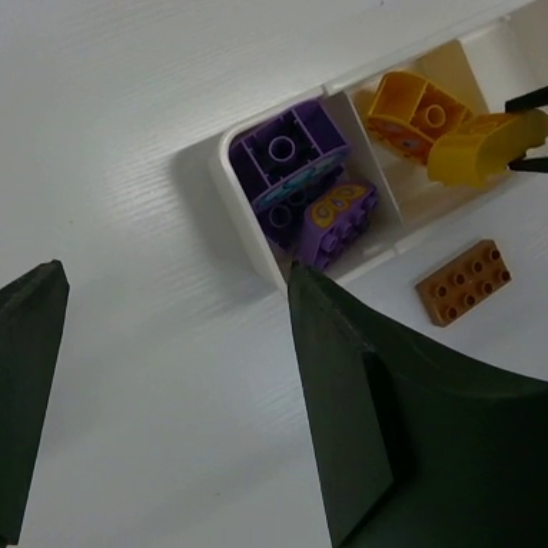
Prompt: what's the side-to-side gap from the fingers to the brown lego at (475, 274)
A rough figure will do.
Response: Probably 19 cm to the right.

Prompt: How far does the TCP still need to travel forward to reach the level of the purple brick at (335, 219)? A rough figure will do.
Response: 11 cm along the approach axis.

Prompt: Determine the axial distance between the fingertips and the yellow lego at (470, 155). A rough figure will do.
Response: Roughly 12 cm.

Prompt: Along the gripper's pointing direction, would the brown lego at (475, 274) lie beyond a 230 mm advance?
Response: Nope

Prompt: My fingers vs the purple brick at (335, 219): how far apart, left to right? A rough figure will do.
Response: I'd say 8 cm to the right.

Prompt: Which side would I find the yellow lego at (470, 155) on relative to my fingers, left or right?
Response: Right, no doubt.

